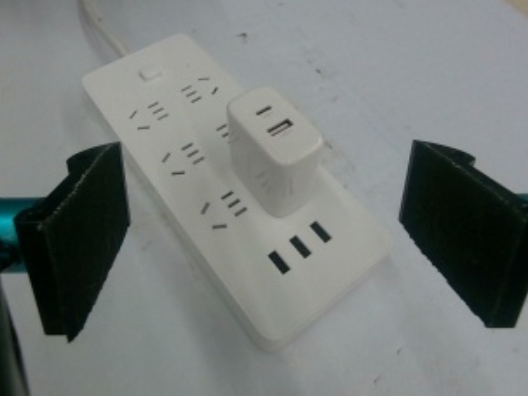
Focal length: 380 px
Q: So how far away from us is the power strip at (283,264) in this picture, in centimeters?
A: 18.6 centimeters
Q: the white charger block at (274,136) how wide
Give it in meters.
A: 0.062 meters
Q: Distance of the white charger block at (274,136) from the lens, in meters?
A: 0.167 meters
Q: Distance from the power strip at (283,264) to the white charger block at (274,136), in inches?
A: 2.5 inches
